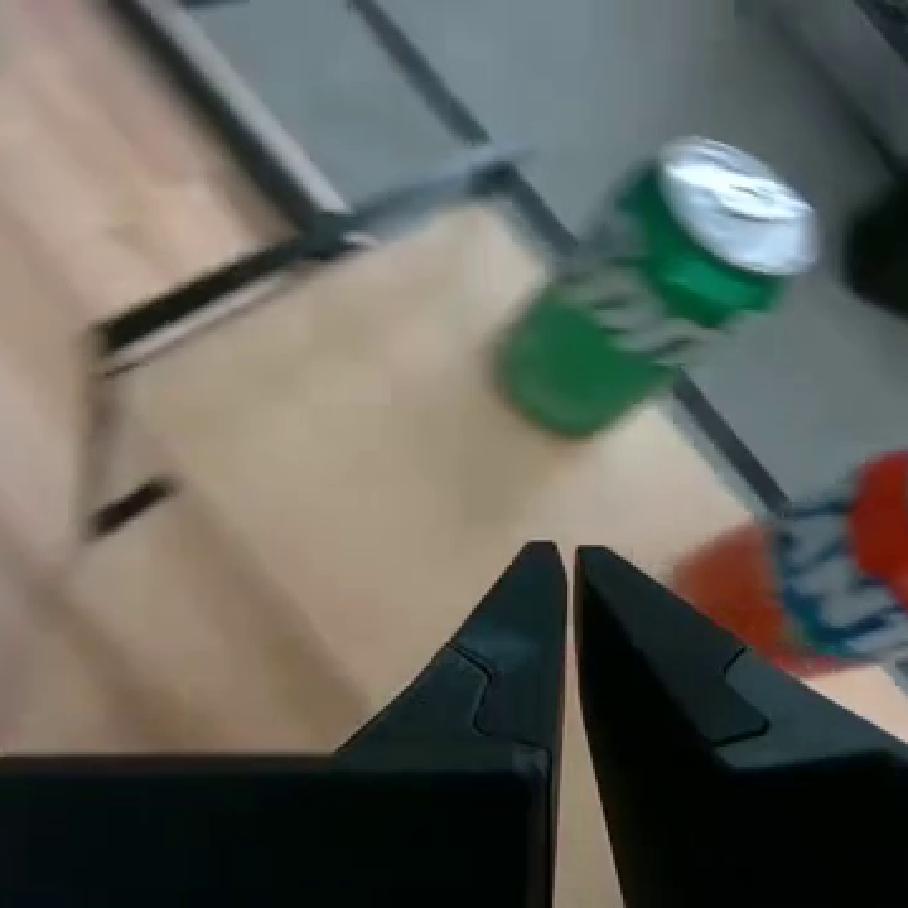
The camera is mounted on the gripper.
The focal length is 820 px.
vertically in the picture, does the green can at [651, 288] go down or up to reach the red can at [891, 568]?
down
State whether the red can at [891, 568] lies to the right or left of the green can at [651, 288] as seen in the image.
right
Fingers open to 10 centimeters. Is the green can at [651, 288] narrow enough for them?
Yes
